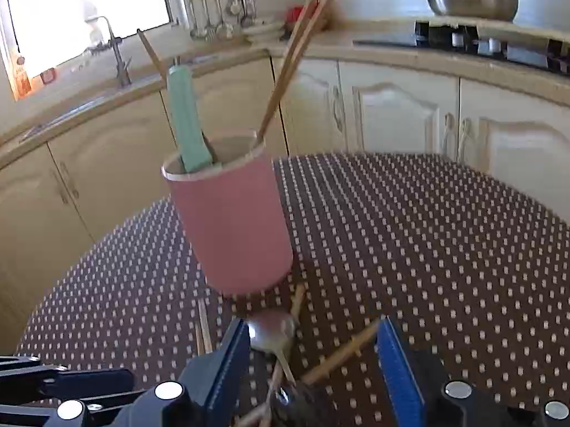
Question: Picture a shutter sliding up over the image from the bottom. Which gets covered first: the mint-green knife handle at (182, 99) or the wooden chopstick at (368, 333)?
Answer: the wooden chopstick

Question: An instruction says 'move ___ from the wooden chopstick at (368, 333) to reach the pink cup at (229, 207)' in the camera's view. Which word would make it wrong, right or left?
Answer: right

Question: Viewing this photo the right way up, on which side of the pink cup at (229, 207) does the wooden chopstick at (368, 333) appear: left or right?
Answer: right

